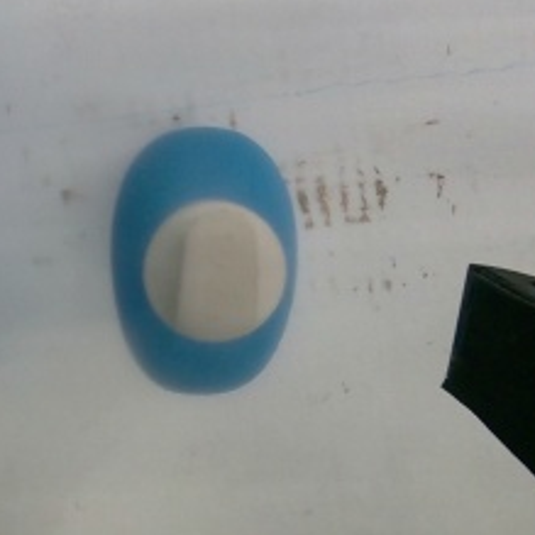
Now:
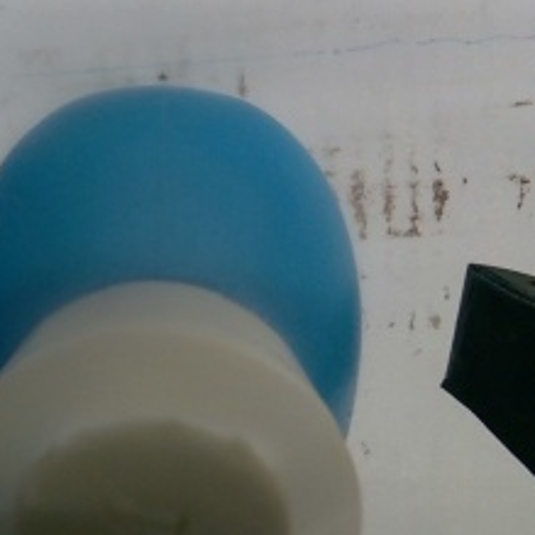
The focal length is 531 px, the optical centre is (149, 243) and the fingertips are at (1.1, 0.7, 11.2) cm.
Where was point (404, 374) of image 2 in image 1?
[369, 326]
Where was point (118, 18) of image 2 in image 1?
[142, 79]
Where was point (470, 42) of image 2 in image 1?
[390, 82]
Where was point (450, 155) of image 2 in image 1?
[385, 161]
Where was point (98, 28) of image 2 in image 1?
[129, 86]
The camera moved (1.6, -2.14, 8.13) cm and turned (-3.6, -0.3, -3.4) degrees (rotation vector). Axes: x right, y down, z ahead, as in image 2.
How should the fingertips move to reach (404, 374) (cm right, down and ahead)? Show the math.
Same point in image 1: (369, 326)
Lens distortion: small
With the camera's turn undone = (369, 326) rotated by (3.6, 0.3, 3.4) degrees = (366, 305)
Parallax in y = 305 - 374 = -69 px
Pixels from centre = 305 - 243 = 62 px
Depth = (focal length · move down - pixels from centre · move ahead) / parallax = (531 · (-2.14) - 62 · 8.13) / (-69) = (-1136.34 - 504.06) / (-69) = -1640.4 / (-69) = 23.8 cm
Right of the camera = (x - centre x) · depth / focal length = (404 - 149) · 23.8 / 531 = 11.4 cm
Down from the camera = (y - centre y) · depth / focal length = (374 - 243) · 23.8 / 531 = 5.9 cm
Offset = (right, down, depth) - fingertips = (11.4, 5.9, 23.8) - (1.1, 0.7, 11.2) = (10.3, 5.2, 12.6) cm
If I closed now, would that point be between the fingertips? no
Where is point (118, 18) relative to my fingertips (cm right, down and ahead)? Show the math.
Same point in image 1: (142, 79)
Lens distortion: small
With the camera's turn undone = (142, 79) rotated by (3.6, 0.3, 3.4) degrees = (156, 42)
Parallax in x = 156 - 118 = 38 px
Pixels from centre = 156 - 149 = 7 px
Depth = (focal length · move right - pixels from centre · move ahead) / parallax = (531 · 1.6 - 7 · 8.13) / 38 = (849.6 - 56.91) / 38 = 792.69 / 38 = 20.9 cm
Right of the camera = (x - centre x) · depth / focal length = (118 - 149) · 20.9 / 531 = -1.2 cm
Down from the camera = (y - centre y) · depth / focal length = (18 - 243) · 20.9 / 531 = -8.9 cm
Offset = (right, down, depth) - fingertips = (-1.2, -8.9, 20.9) - (1.1, 0.7, 11.2) = (-2.3, -9.6, 9.7) cm
If I closed now, would that point be between the fingertips? no
